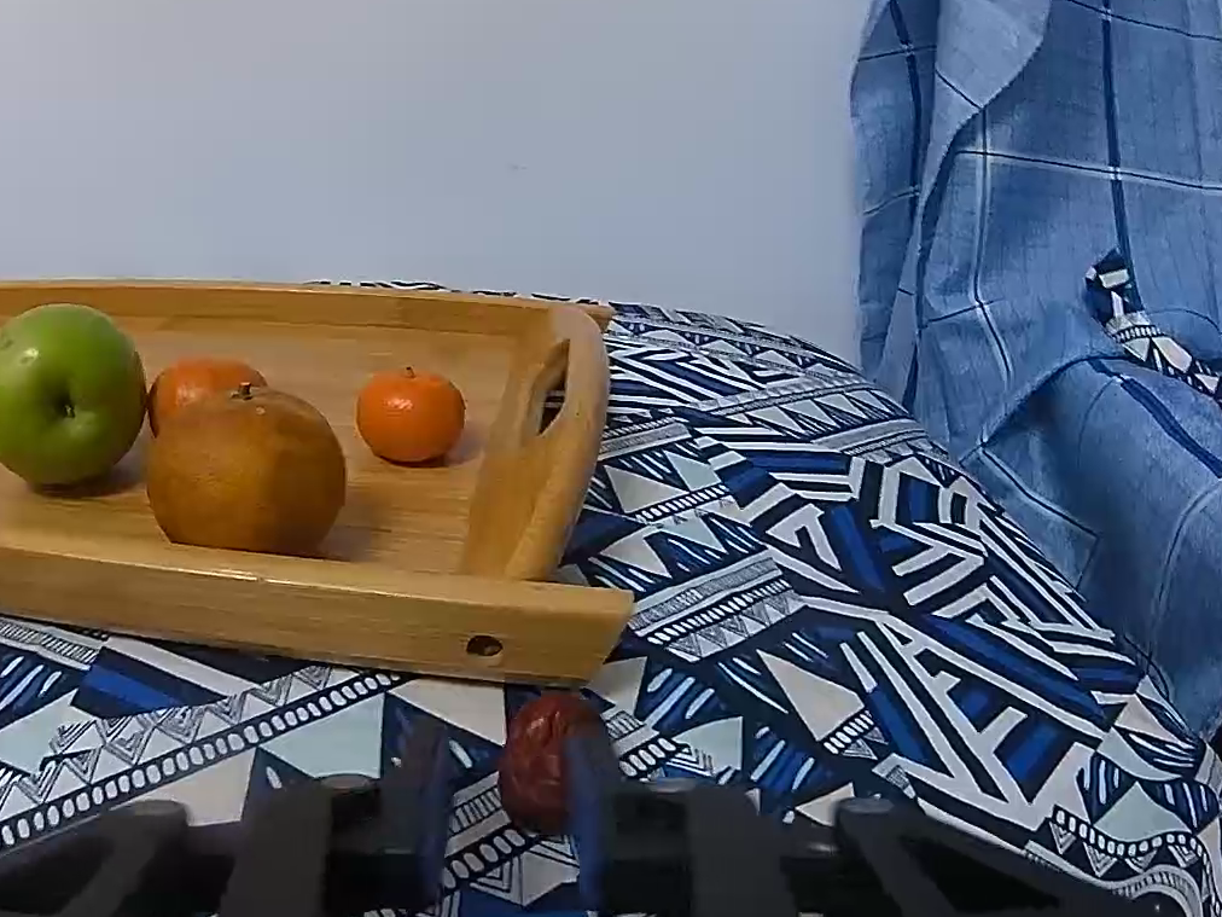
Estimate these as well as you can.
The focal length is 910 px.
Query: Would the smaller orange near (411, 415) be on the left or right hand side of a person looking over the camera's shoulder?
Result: Left.
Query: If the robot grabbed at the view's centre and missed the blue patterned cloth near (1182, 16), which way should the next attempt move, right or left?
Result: Right.
